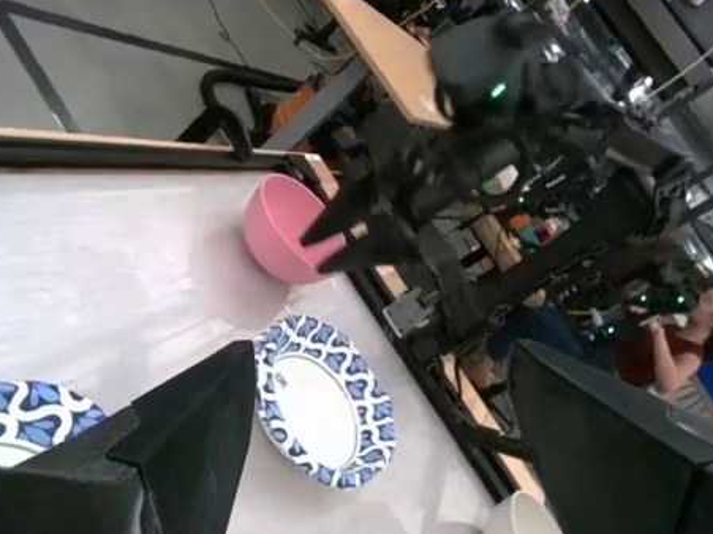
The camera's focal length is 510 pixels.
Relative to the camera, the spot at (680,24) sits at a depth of 4.1 m.
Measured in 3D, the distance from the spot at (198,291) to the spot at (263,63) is 3.7 m.
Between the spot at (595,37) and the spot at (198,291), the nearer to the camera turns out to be the spot at (198,291).
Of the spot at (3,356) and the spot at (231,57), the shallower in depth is the spot at (3,356).
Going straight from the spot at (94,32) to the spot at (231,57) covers 1.3 m.
